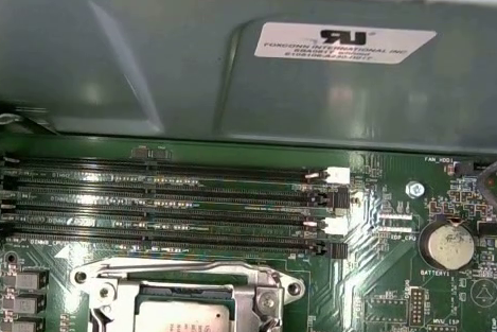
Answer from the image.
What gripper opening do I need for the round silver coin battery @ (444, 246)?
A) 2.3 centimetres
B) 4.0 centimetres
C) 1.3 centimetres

A

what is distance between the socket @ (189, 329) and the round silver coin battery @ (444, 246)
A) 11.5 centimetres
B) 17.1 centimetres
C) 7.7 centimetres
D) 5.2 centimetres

A

